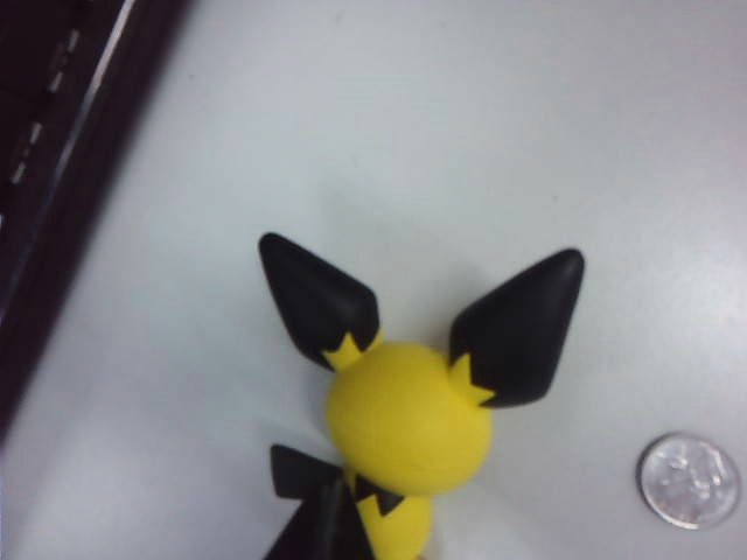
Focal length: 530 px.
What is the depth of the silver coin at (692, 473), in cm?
10.0
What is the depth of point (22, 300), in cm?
13.5
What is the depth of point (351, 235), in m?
0.122
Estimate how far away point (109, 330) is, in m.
0.133
